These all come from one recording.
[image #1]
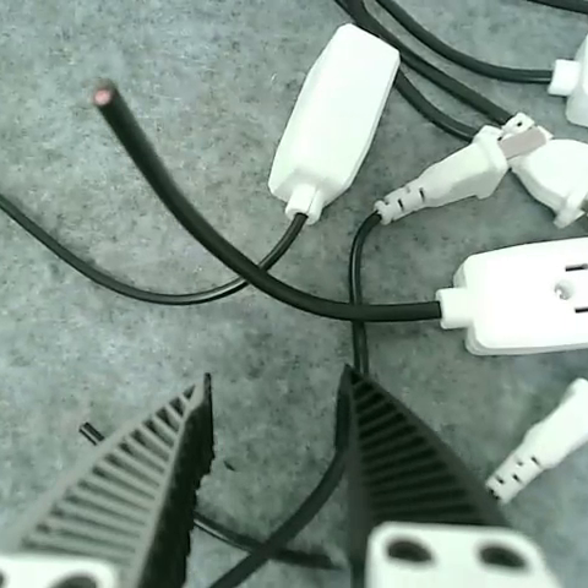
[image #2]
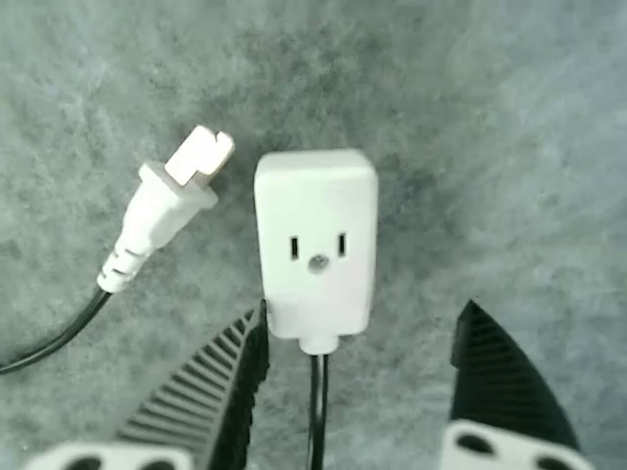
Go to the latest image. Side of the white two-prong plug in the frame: left.
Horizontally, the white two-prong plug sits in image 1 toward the right.
